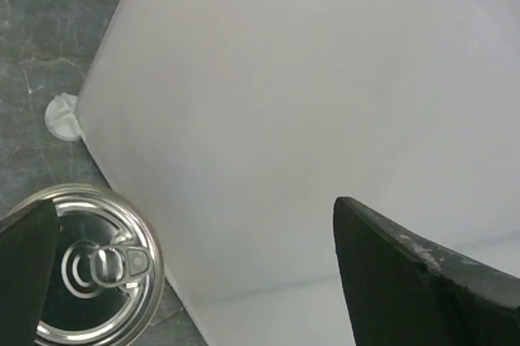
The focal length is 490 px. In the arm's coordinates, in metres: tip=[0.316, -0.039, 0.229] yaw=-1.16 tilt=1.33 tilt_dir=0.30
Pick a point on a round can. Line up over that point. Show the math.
Round can: at (108, 273)
Spot straight below the gripper: (101, 271)
Gap right in the image ≈ 0.003 m
Gap up in the image ≈ 0.000 m
Image right, in the arm's axes = (cos(yaw), sin(yaw)) = (cos(-1.16), sin(-1.16)) = (0.399, -0.917)
Image up, in the arm's axes = (-sin(yaw), cos(yaw)) = (0.917, 0.399)
Move = gap right · image right + gap up · image up = 0.003 · (0.399, -0.917) + 0.000 · (0.917, 0.399) = (0.001, -0.003) m
Goal = tip + move = (0.316, -0.039) + (0.001, -0.003) = (0.317, -0.042) m
Length of the move = √(0.001² + (-0.003)²) = 0.003 m
Lined up before the move (within 0.02 m)? 0.003 < 0.02, so yes
